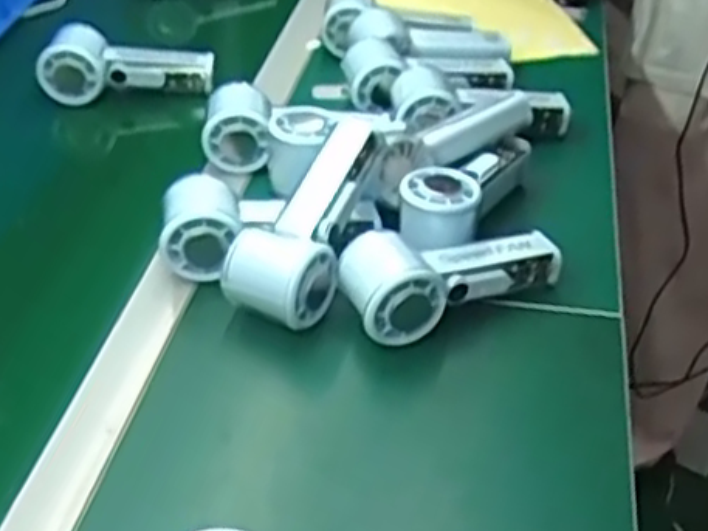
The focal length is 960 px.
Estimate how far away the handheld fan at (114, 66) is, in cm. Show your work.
Opposite edges: (37, 60), (212, 86)
True span ≈ 16.5 cm
Span in the image = sqrt((212 - 37)^2 + (86 - 60)^2) = 177 px
Distance = focal length * true span / span in the image = 960 * 16.5 / 177 = 89.5 cm
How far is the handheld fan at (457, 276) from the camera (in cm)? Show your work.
Opposite edges: (336, 274), (560, 274)
True span ≈ 15.0 cm
Span in the image = 560 - 336 = 224 px
Distance = focal length * true span / span in the image = 960 * 15.0 / 224 = 64.3 cm
